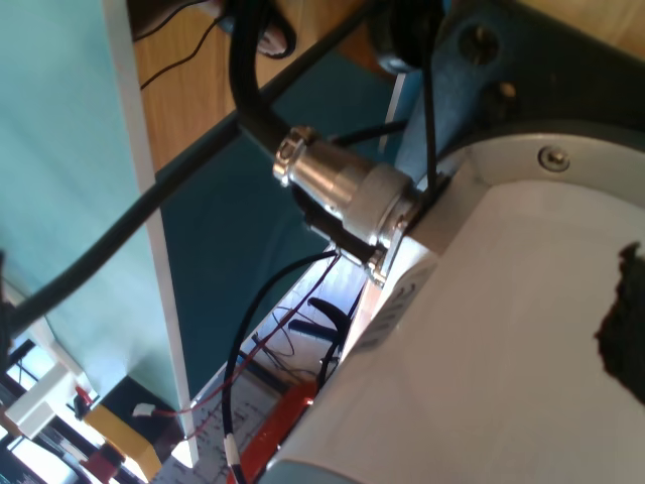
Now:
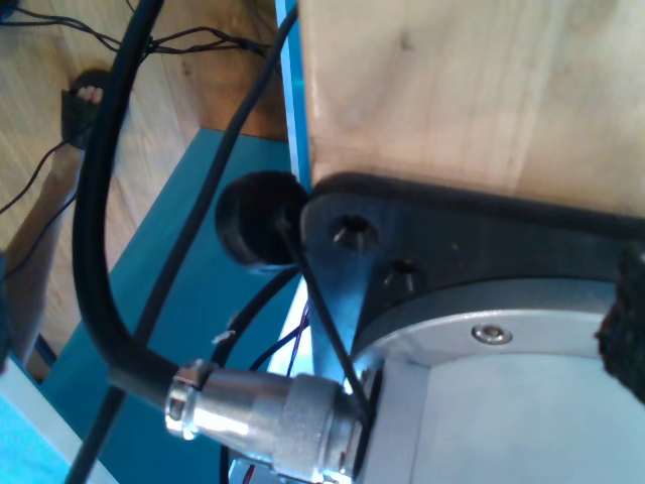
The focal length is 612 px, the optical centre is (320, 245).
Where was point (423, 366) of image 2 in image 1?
[486, 184]
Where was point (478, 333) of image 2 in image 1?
[543, 157]
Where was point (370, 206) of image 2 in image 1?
[501, 20]
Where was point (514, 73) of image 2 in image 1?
out of view
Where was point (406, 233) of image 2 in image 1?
[520, 55]
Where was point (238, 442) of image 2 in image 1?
[322, 194]
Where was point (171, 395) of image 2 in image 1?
[286, 141]
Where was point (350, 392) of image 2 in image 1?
[419, 185]
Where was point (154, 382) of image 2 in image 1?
[269, 134]
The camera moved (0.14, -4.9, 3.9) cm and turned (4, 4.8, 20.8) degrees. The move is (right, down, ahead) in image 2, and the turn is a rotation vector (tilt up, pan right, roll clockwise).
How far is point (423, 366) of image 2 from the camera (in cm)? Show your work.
Same point in image 1: (486, 184)
Lens distortion: small
Corrected for the turn = (486, 184) rotated by (-4, -4.8, -20.8) degrees = (408, 182)
Disparity in y = 182 - 366 = -184 px
Pixels from centre = 182 - 245 = -63 px
Depth = (focal length * move down - pixels from centre * move ahead) / disparity = (612 * (-4.9) - (-63) * 3.9) / (-184) = (-2998.8 - (-245.7)) / (-184) = -2753.1 / (-184) = 15.0 cm
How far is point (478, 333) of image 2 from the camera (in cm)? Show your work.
Same point in image 1: (543, 157)
Lens distortion: small
Corrected for the turn = (543, 157) rotated by (-4, -4.8, -20.8) degrees = (449, 139)
Disparity in y = 139 - 333 = -194 px
Pixels from centre = 139 - 245 = -106 px
Depth = (focal length * move down - pixels from centre * move ahead) / disparity = (612 * (-4.9) - (-106) * 3.9) / (-194) = (-2998.8 - (-413.4)) / (-194) = -2585.4 / (-194) = 13.3 cm
